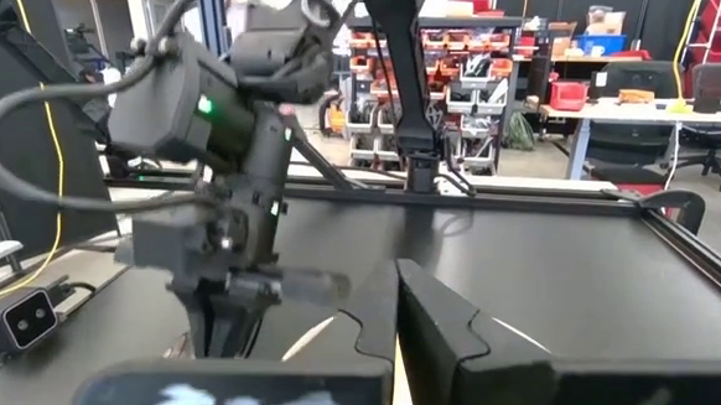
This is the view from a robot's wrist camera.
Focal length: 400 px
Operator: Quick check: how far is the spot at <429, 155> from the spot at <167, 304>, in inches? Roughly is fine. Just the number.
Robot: 18
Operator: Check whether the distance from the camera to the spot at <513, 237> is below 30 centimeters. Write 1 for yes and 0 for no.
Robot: 0
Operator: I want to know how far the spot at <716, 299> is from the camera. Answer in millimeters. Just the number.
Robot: 452
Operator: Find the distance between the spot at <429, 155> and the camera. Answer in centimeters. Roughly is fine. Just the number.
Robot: 70
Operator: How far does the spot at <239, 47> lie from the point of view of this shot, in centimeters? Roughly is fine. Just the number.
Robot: 30
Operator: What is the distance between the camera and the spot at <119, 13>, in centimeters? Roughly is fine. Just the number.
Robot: 452
